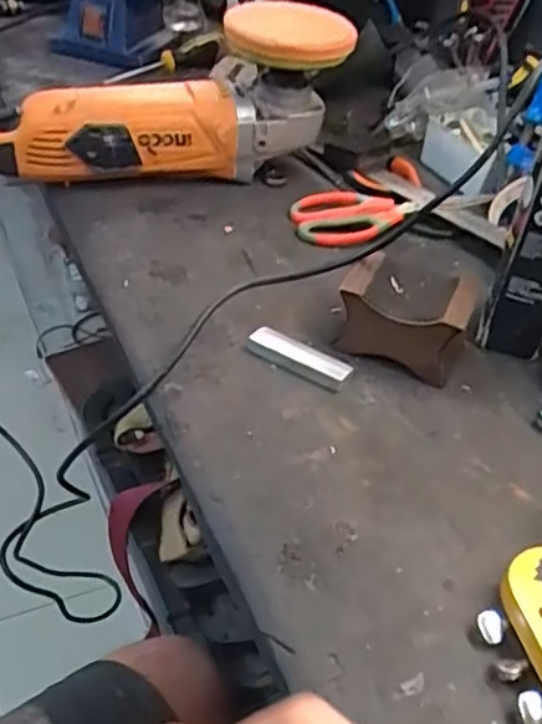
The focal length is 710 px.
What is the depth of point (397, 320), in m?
0.513
